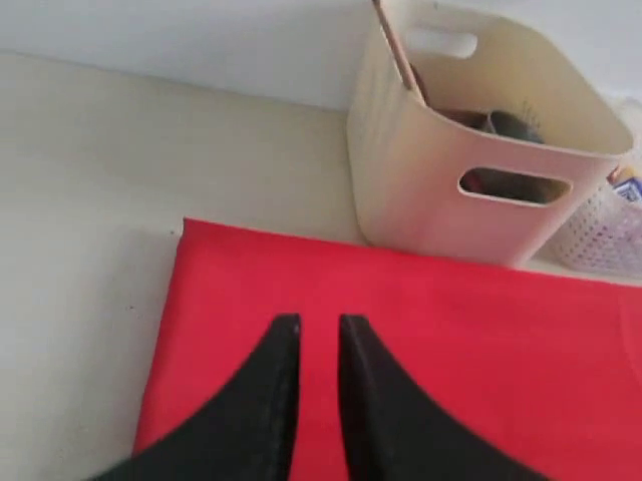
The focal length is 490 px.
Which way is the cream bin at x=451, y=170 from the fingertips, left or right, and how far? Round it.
Right: 3 inches.
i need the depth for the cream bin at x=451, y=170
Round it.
13 inches.
